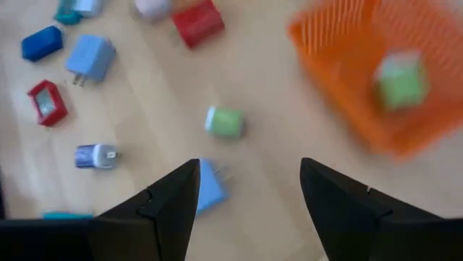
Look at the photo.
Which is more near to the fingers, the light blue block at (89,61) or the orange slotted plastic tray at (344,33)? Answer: The orange slotted plastic tray
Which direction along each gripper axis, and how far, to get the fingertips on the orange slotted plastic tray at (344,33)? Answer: 0.113 m right; 0.063 m up; 0.178 m forward
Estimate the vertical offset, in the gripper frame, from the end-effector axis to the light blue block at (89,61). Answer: 0.030 m up
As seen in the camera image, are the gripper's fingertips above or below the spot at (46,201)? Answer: Above
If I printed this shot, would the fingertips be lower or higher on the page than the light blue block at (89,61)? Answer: Lower
